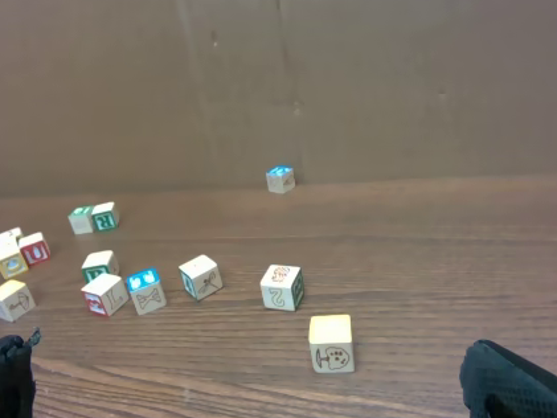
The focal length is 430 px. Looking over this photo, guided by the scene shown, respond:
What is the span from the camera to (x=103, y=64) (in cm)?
66.3

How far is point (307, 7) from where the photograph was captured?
54.0cm

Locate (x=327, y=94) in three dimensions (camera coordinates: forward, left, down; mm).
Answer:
(585, -66, -156)

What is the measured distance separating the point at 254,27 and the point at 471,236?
375 mm

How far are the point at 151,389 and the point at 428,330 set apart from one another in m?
0.225

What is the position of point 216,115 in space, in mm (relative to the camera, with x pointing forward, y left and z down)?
(646, 95, -142)

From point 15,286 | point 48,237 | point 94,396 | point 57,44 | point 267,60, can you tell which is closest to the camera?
point 94,396

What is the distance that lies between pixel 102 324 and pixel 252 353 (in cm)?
16.6

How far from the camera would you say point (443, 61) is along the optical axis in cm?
53.0

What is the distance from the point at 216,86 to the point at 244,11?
0.113 metres

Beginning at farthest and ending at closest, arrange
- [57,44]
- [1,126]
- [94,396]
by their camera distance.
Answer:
[1,126]
[57,44]
[94,396]

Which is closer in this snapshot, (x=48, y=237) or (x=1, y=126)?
(x=48, y=237)

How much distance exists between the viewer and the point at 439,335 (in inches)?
13.45

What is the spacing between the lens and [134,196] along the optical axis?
723 mm

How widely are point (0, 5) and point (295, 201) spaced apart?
1.913ft

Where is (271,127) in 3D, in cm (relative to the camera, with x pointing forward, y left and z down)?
(62.8, 1.0, -11.9)

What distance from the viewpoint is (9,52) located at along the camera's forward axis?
2.330ft

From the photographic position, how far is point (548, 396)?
7.1 centimetres

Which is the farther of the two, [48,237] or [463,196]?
[48,237]

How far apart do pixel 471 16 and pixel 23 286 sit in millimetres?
588

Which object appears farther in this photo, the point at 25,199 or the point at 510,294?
the point at 25,199

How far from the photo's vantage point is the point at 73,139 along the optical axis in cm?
75.8

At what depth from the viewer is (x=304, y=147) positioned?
62.8cm
